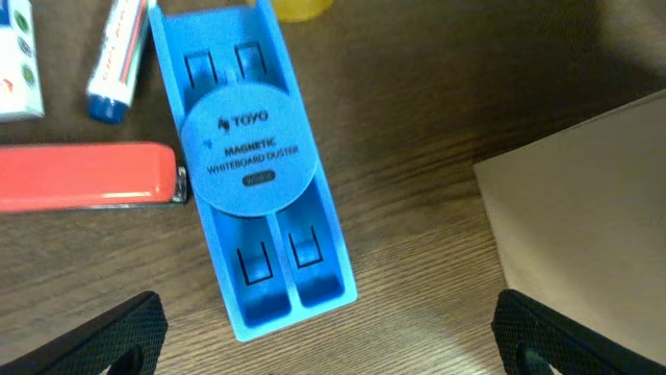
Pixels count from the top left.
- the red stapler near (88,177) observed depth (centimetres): 11.1
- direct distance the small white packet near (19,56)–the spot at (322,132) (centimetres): 12.7
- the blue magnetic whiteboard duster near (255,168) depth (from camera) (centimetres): 13.4
